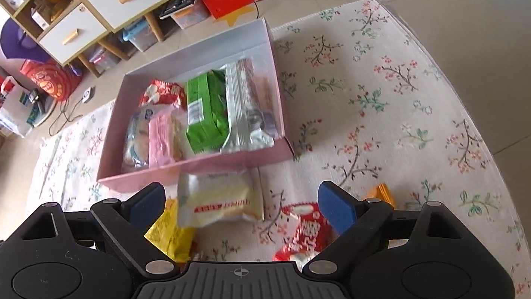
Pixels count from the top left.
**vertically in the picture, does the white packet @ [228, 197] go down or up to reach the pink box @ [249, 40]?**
Up.

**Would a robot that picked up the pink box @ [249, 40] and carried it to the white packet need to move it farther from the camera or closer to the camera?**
Closer.

